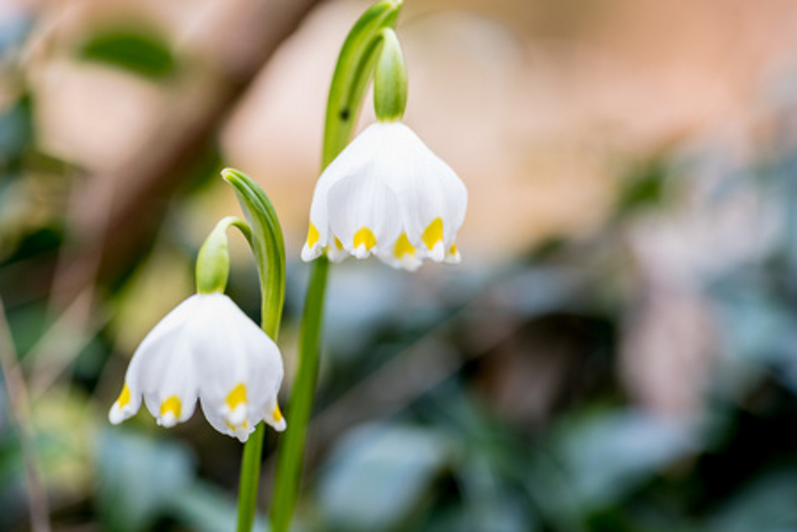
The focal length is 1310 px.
(1) Work out how far the white bell-shaped flower seen at (205, 369) is from the white petal seen at (235, 362).
Solution: 5 mm
(2) The drooping flower head seen at (387, 187) is how far from the camera?
Solution: 190 mm
(3) What's the range from the camera to the white bell-shaped flower seen at (205, 369)?
Solution: 182 mm
(4) What depth would a depth sensor at the camera report for the white petal seen at (235, 362)?
Solution: 181 mm
